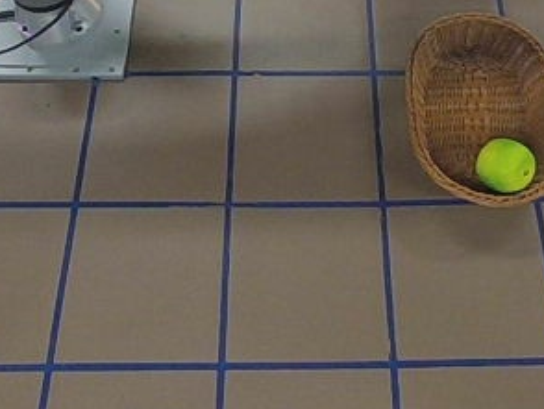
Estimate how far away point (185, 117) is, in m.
1.143
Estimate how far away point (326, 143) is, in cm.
111.4
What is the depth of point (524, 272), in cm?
100.4
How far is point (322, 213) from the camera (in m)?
1.055
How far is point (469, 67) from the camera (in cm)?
116.3
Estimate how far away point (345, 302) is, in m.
0.989
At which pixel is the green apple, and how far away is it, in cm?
(506, 165), 98.9 cm
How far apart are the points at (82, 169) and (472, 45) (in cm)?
68.6
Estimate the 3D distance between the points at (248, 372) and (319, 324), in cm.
11.7
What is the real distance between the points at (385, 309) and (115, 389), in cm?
38.9
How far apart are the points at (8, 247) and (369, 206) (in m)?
0.552
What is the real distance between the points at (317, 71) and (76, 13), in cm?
42.2
